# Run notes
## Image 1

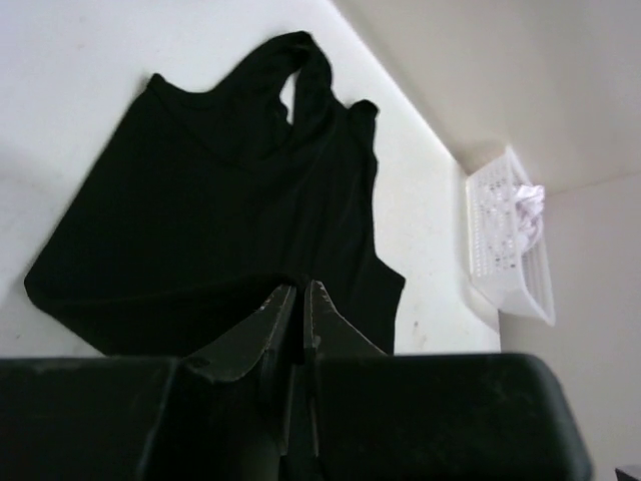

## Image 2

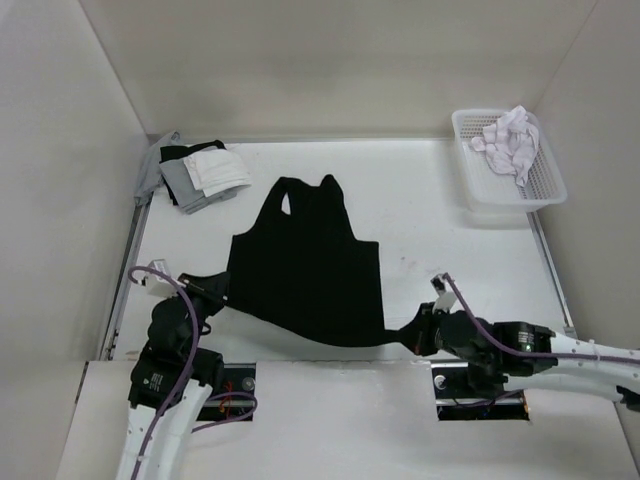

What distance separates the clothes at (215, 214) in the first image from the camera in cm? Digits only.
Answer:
34.5
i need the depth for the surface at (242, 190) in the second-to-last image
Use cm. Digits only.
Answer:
37.3
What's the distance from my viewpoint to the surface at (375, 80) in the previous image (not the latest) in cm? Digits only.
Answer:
64.1
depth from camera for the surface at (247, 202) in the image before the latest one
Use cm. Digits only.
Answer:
37.5
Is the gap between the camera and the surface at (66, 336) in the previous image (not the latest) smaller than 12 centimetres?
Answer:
No.
